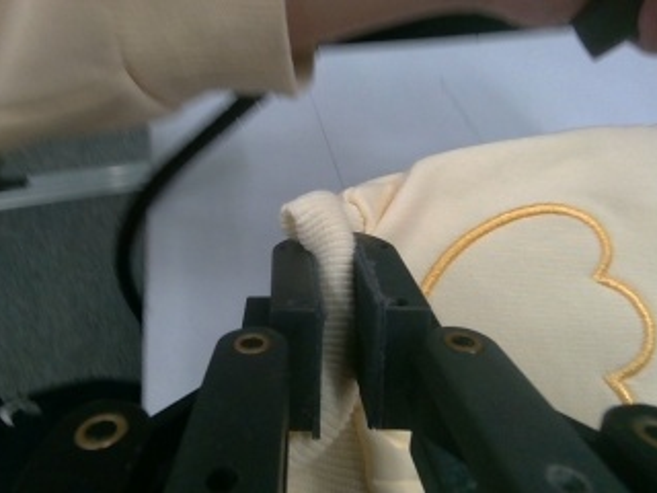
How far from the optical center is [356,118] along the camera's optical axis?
0.281 meters

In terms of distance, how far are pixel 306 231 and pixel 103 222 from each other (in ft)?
3.468

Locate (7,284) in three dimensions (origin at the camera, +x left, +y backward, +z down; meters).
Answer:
(0.704, -0.909, 0.083)

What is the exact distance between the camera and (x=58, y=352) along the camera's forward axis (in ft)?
2.753

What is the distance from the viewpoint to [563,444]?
5.3cm

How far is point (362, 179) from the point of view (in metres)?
0.250

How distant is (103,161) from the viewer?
1133 millimetres

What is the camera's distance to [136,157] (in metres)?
1.146

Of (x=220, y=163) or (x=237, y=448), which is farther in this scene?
(x=220, y=163)

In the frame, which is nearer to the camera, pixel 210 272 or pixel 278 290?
pixel 278 290

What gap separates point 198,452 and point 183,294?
15.8cm

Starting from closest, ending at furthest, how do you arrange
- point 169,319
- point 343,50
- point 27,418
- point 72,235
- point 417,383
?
point 417,383 < point 169,319 < point 27,418 < point 343,50 < point 72,235

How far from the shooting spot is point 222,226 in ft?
0.734

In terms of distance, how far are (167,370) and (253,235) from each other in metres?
0.077

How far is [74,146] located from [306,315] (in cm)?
131.0

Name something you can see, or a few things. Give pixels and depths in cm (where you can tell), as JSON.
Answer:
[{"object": "ribbed cuff", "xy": [321, 247], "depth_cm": 10.3}, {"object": "black cable", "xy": [152, 187]}]

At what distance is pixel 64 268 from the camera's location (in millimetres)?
942

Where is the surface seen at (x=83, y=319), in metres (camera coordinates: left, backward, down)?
(0.511, -0.880, 0.152)
